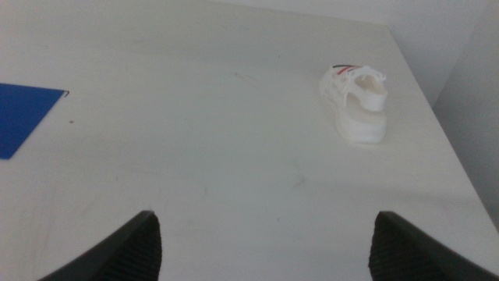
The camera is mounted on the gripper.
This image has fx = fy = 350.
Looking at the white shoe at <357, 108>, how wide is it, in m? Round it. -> 0.07 metres wide.
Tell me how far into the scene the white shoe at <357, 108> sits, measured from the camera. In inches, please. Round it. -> The white shoe at <357, 108> sits about 15 inches away.
